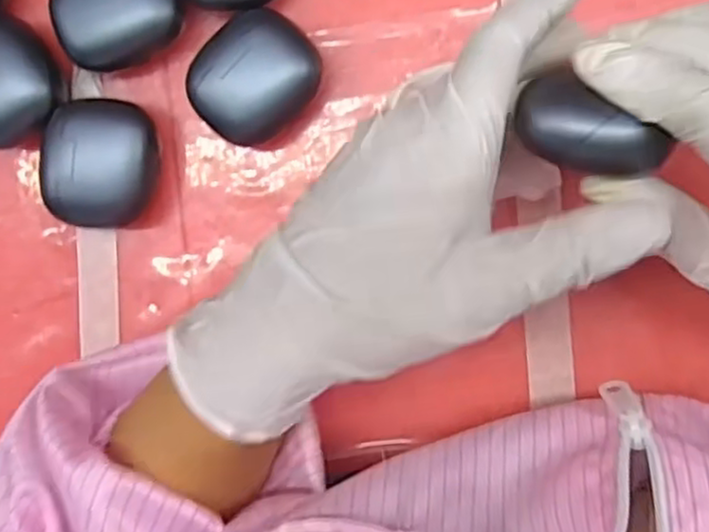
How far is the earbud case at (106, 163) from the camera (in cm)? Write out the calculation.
Endpoints: (98, 98), (98, 229)
True size: about 5.9 cm
Size in the image = 229 - 98 = 131 px
Focal length: about 700 px
Distance from the camera = focal length * true size / size in the image = 700 * 5.9 / 131 = 31.5 cm
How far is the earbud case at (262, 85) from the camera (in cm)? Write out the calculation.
Endpoints: (299, 27), (207, 125)
True size: about 5.9 cm
Size in the image = sqrt((299 - 207)^2 + (125 - 27)^2) = 134 px
Distance from the camera = focal length * true size / size in the image = 700 * 5.9 / 134 = 30.8 cm
